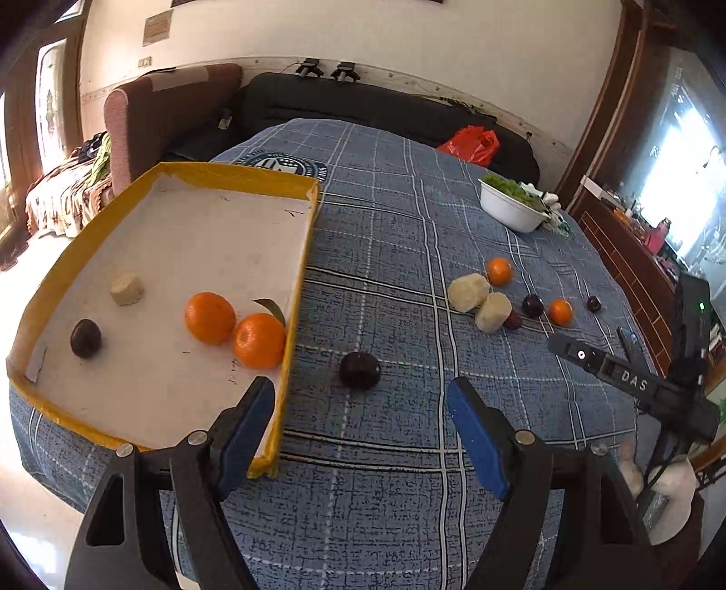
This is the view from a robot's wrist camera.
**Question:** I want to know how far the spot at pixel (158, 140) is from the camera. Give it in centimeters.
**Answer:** 88.3 centimeters.

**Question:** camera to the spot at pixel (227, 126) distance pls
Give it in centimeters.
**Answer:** 119.4 centimeters.

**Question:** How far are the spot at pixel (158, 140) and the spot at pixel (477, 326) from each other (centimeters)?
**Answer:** 148.2 centimeters.

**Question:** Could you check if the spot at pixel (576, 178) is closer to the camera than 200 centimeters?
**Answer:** Yes.

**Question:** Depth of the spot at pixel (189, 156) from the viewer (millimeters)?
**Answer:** 966 millimeters.

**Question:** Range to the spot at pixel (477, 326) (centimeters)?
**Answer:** 26.4 centimeters.

